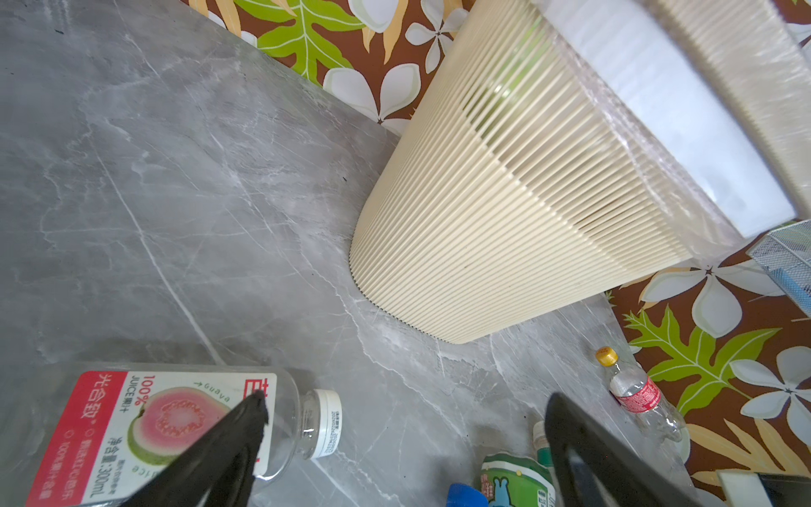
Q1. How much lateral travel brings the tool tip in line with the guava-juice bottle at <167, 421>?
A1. 0.122 m to the left.

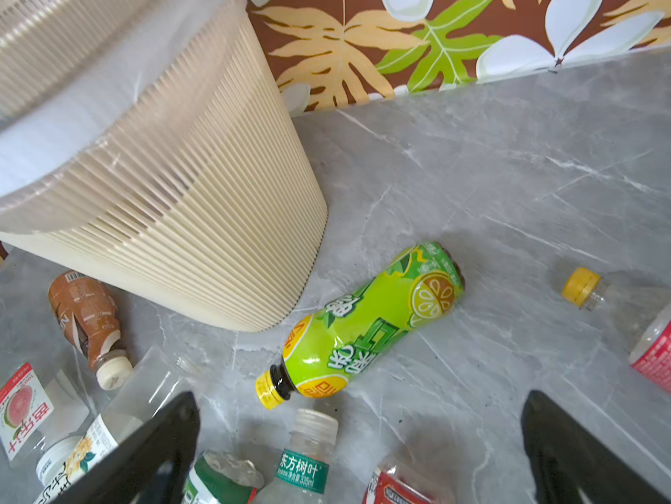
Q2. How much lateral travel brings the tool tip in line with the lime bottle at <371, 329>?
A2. 0.012 m to the right.

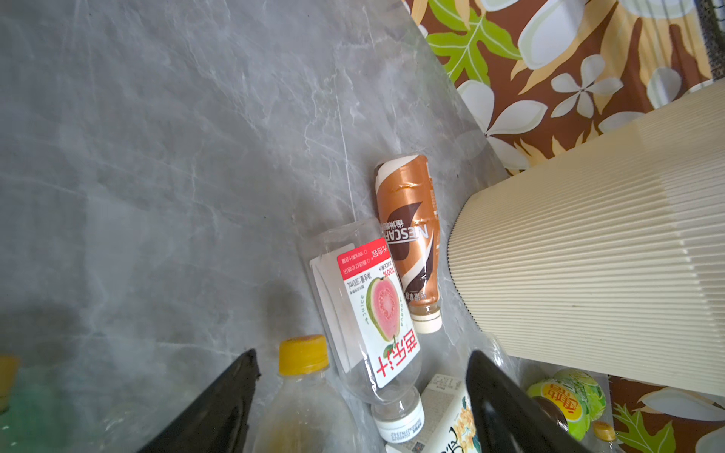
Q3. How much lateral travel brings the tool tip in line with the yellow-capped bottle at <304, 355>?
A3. 0.033 m to the left.

